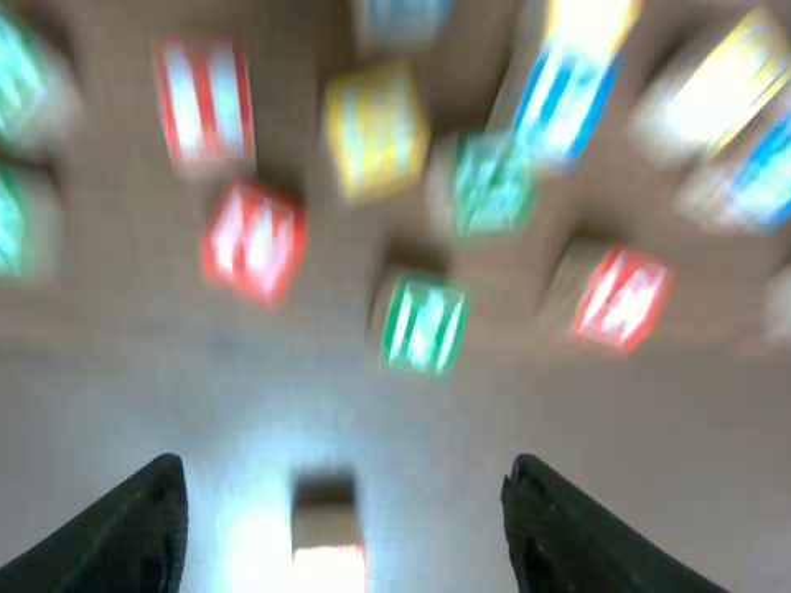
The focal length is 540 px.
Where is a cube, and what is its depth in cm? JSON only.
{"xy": [376, 124], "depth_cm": 17.7}
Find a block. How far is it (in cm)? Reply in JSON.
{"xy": [200, 65], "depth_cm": 16.9}
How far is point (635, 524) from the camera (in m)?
0.252
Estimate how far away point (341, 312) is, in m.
0.218
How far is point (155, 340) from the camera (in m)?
0.212
